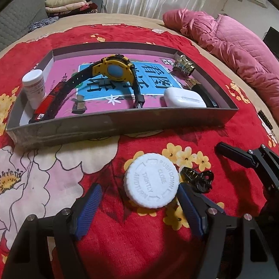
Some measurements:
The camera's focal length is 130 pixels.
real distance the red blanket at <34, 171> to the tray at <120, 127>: 3.9 inches
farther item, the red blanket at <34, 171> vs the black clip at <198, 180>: the black clip
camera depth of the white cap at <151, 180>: 4.2 inches
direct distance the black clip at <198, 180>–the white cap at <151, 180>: 2.3 inches
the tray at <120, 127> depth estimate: 4.9 inches
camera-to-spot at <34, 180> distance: 3.6 inches
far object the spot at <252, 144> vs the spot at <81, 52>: the spot at <81, 52>
